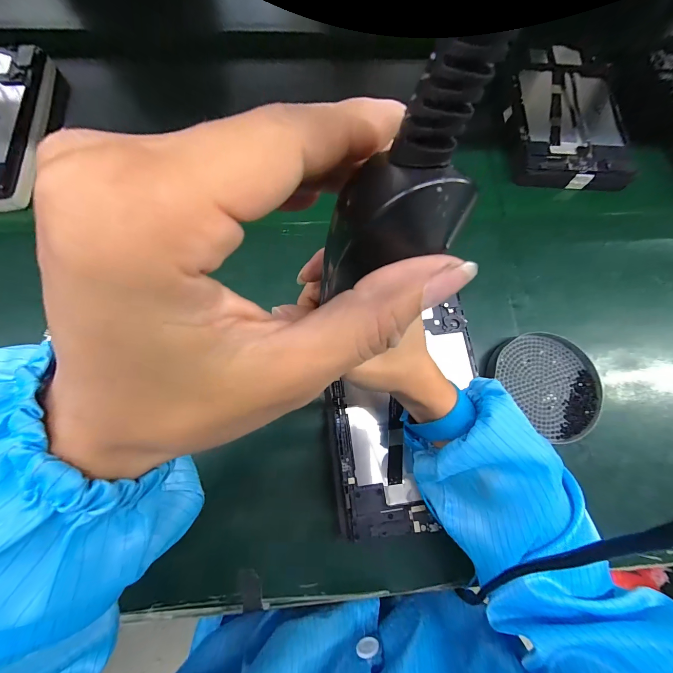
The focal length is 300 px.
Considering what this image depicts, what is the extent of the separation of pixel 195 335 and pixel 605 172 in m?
0.52

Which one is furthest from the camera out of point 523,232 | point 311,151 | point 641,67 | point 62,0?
point 62,0

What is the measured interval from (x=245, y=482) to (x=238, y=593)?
0.294ft

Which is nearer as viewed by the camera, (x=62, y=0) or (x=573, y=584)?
(x=573, y=584)

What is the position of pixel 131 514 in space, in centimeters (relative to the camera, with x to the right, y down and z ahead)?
(-6.6, 5.7, 9.4)

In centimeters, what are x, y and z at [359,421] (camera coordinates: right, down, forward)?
(3.0, 10.8, 37.4)

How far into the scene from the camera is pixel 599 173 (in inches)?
14.68

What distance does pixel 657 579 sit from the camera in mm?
513

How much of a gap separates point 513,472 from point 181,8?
1021 millimetres

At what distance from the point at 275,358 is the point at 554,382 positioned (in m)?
0.36

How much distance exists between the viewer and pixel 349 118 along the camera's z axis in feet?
0.22

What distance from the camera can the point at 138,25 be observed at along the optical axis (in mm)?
637

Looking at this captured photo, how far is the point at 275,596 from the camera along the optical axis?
0.872ft

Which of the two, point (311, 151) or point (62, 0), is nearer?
point (311, 151)

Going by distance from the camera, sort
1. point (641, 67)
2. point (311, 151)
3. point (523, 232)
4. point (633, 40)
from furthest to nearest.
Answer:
point (633, 40) > point (641, 67) > point (523, 232) > point (311, 151)

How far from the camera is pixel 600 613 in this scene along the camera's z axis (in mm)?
189

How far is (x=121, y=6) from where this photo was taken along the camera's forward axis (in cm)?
61.0

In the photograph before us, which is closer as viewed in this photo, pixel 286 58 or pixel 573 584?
pixel 573 584

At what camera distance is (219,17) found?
2.187ft

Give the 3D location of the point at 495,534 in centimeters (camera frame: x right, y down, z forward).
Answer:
(11.3, 14.0, 21.0)

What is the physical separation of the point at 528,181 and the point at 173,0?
0.82 metres

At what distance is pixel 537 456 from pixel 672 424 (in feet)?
0.88

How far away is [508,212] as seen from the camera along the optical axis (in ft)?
1.30
